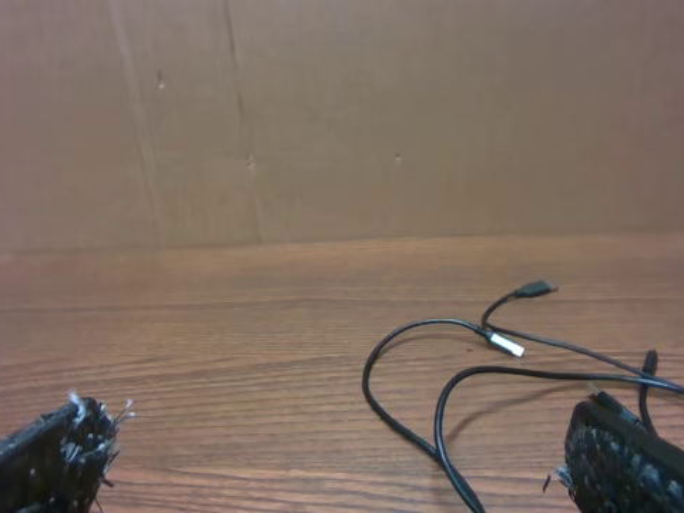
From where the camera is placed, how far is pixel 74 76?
1.928ft

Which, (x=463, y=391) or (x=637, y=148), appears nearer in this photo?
(x=463, y=391)

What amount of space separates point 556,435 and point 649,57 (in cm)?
46.0

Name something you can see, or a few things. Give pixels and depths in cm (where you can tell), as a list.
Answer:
- cables (436, 412)
- silver plug (505, 342): 40.3 cm

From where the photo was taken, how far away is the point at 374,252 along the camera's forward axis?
0.606 metres

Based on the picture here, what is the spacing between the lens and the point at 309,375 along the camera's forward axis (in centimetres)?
39.4

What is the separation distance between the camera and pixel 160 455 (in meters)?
0.327

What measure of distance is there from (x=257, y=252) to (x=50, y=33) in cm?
37.2

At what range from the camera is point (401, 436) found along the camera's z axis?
1.074 ft

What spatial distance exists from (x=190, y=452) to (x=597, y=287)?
0.428 m

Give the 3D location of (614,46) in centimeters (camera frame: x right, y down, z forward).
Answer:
(31.4, -24.2, 52.4)

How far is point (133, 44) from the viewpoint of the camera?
0.567 meters

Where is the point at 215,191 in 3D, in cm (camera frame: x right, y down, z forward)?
(-17.4, -8.9, 63.8)

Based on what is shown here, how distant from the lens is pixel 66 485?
0.266 ft

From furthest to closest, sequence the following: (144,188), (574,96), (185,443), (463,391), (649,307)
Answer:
(144,188) → (574,96) → (649,307) → (463,391) → (185,443)

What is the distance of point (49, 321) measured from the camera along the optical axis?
1.670 feet

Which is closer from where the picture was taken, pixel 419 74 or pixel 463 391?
pixel 463 391

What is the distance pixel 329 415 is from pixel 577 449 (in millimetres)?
278
